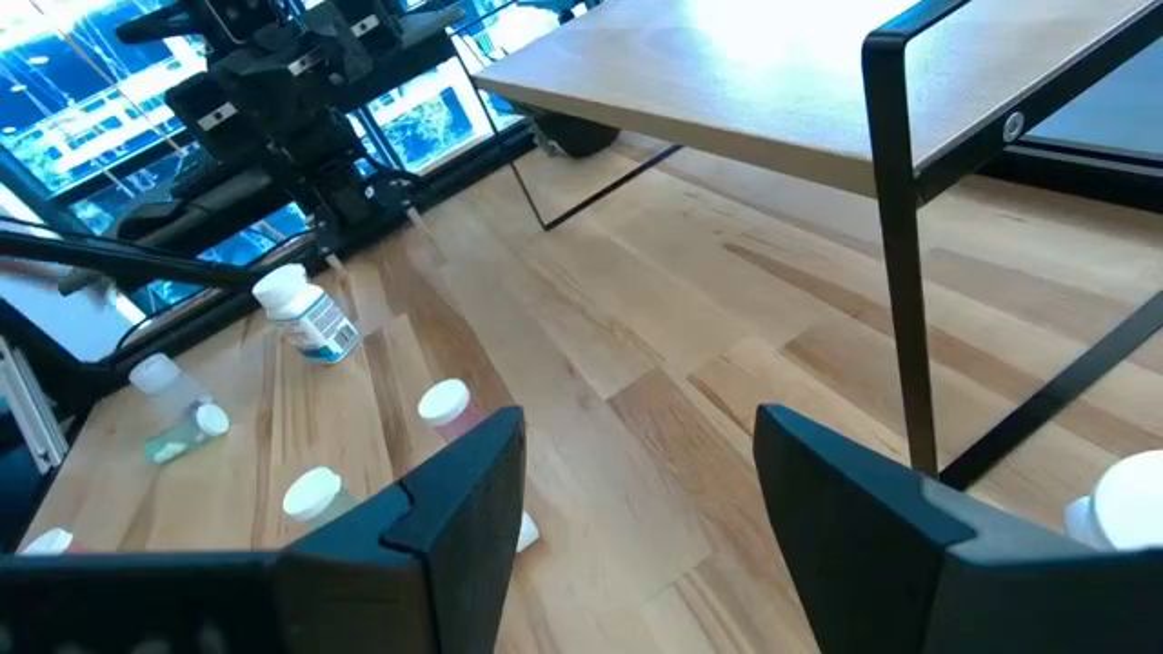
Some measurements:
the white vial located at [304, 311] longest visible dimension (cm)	9
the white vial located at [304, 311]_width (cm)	5
